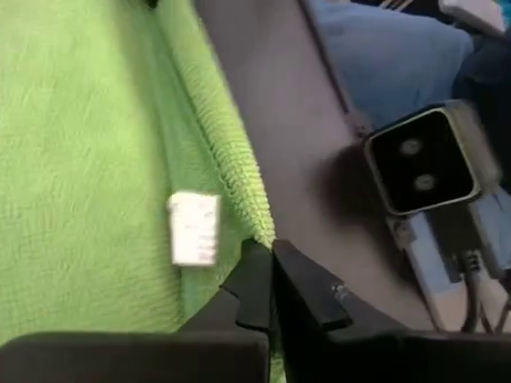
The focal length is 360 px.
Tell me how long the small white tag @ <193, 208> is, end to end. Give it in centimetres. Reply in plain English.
Around 2.3 cm, longest side.
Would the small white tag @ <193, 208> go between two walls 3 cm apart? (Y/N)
Y.
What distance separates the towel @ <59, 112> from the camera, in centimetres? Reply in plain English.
11.6 cm.
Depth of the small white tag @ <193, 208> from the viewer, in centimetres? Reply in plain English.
Around 11.5 cm.
